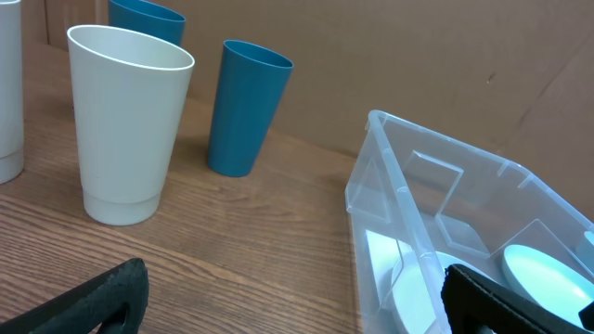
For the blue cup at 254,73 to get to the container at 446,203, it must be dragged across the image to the right.
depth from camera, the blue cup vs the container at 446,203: closer
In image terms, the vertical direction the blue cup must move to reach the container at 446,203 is down.
